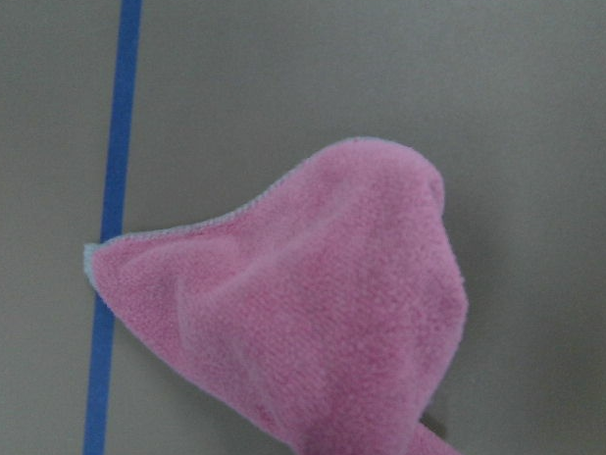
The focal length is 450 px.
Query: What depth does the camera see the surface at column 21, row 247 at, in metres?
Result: Approx. 0.22 m.
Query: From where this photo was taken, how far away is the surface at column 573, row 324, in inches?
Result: Approx. 8 in.
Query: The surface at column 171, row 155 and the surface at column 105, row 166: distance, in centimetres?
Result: Approx. 3 cm.
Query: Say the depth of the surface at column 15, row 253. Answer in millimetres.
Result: Approx. 217 mm.
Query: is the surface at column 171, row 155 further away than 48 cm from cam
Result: No.
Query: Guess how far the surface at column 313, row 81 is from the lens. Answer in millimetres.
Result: Approx. 211 mm.
